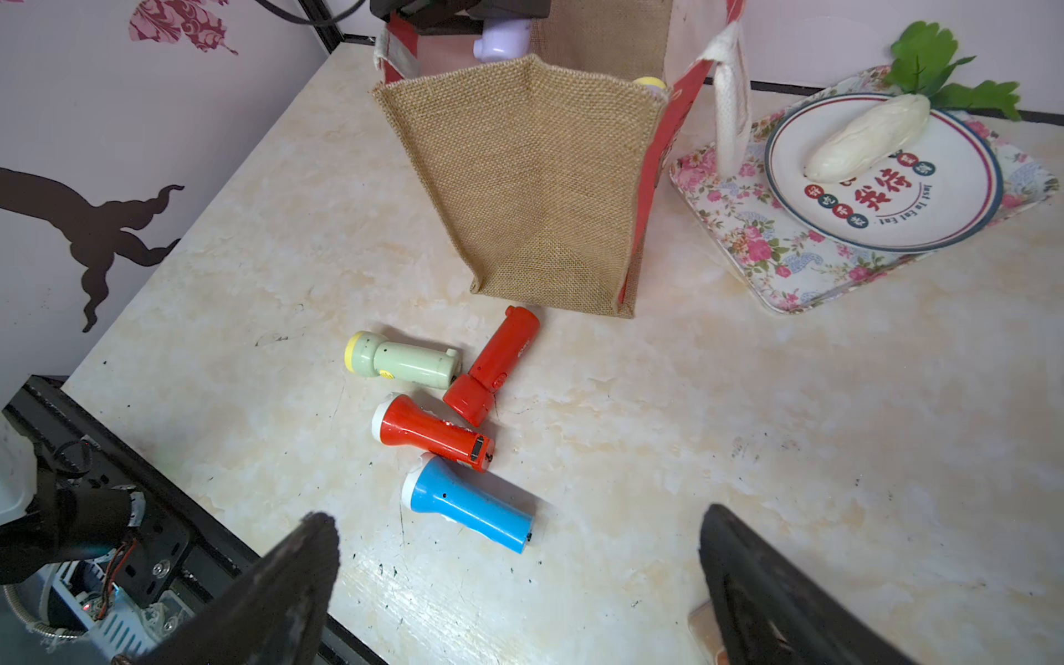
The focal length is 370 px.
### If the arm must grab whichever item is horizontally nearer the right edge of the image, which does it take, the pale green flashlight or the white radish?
the white radish

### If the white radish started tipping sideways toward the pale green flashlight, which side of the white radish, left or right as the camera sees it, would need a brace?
left

